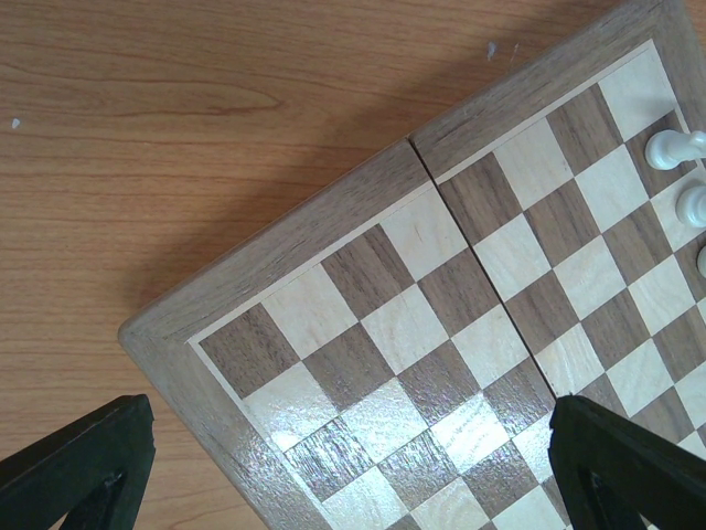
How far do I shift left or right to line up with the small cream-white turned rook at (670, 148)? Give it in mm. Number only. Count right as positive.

+144

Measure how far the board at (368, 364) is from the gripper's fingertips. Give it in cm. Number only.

9.3

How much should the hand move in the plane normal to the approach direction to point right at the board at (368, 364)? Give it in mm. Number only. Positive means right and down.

+8, +46

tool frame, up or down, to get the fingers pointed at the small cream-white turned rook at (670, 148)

up

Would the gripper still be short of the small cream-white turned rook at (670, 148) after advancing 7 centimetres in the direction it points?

yes

